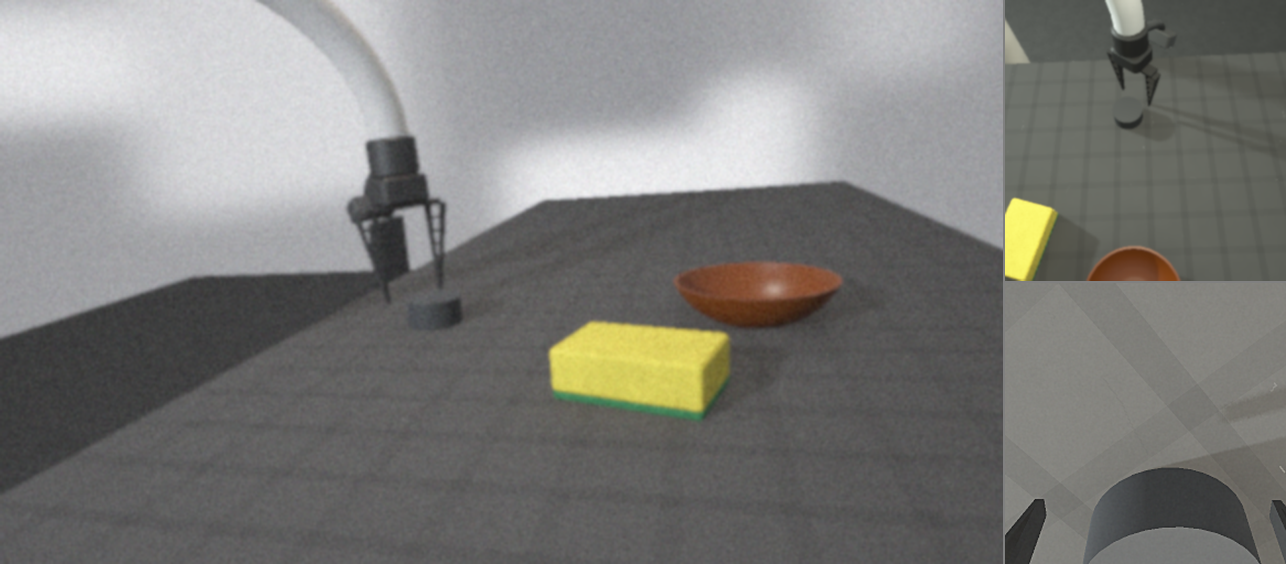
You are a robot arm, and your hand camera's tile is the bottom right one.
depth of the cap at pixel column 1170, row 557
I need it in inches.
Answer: About 4.5 in from the camera.
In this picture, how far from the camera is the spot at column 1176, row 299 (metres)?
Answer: The spot at column 1176, row 299 sits about 0.106 m away.
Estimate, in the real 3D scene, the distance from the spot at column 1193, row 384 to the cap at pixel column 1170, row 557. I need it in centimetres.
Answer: Straight line: 5.1 cm.
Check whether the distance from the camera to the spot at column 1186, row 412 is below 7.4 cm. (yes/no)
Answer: no
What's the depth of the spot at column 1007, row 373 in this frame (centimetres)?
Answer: Roughly 11.7 cm from the viewpoint.
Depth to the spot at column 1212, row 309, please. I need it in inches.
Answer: 4.2 in, roughly.
